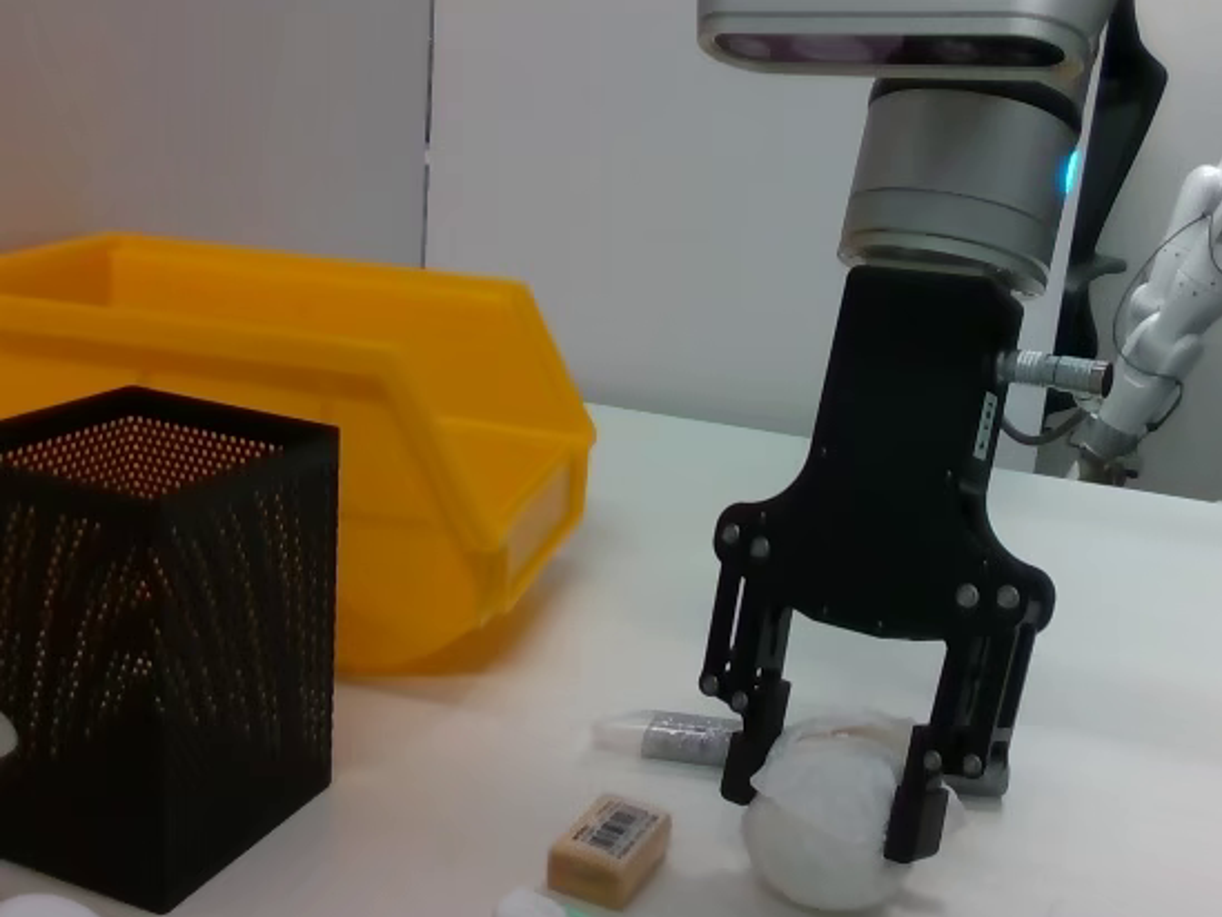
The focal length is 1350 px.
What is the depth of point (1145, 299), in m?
2.06
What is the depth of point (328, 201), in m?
0.75
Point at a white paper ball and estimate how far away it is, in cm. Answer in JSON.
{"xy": [831, 855], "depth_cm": 34.5}
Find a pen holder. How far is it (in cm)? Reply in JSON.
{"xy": [156, 651], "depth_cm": 32.0}
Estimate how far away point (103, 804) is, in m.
0.34
